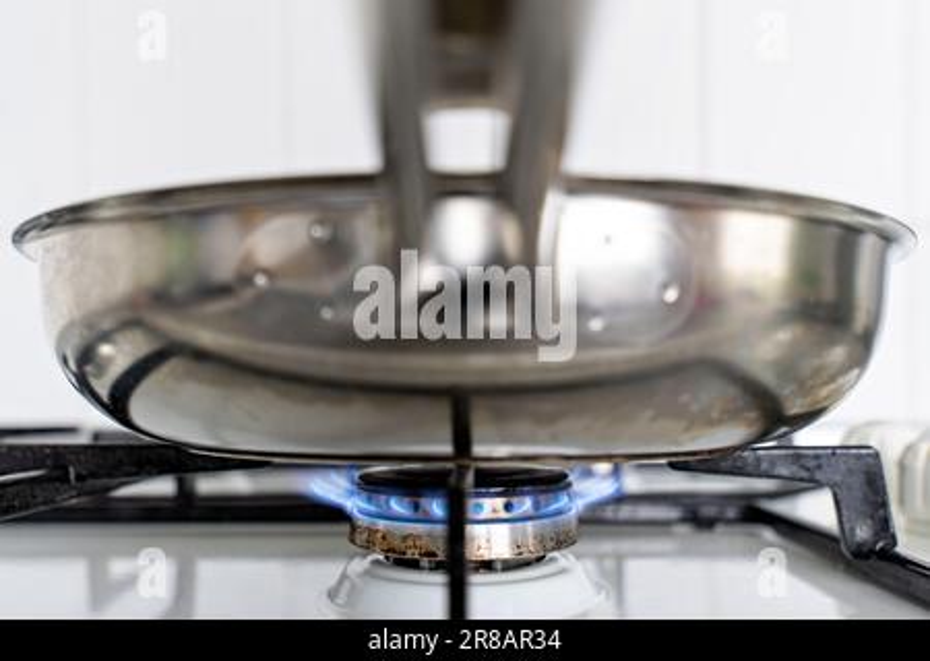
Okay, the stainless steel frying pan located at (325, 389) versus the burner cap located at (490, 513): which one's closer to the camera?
the stainless steel frying pan
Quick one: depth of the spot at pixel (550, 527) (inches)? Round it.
17 inches
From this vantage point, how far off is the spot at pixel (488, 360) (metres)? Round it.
0.33 metres
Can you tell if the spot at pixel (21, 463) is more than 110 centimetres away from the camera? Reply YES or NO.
NO
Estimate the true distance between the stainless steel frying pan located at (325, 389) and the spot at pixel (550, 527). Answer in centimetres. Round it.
13 centimetres
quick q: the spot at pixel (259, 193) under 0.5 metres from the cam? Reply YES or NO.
YES
